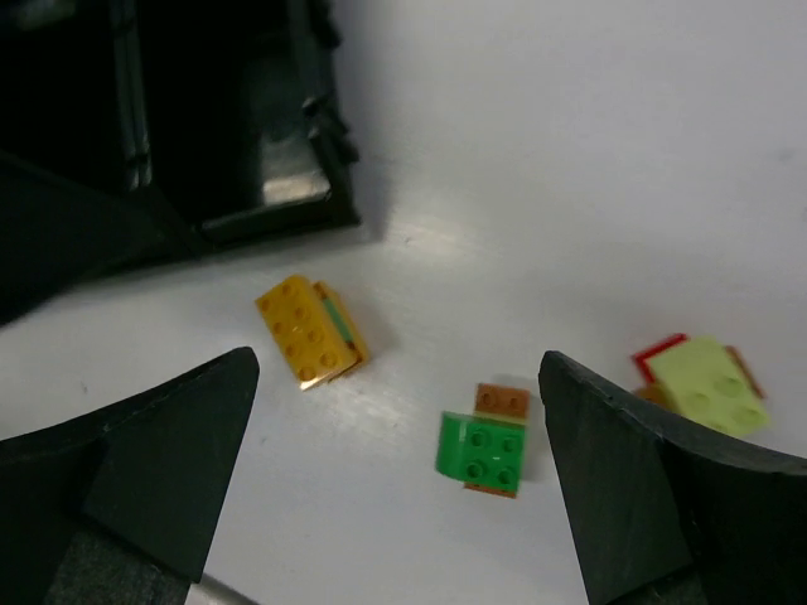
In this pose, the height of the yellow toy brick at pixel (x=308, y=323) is 6.0 centimetres.
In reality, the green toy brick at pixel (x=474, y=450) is 4.5 centimetres wide.
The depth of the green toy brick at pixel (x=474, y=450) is 26.1 centimetres.
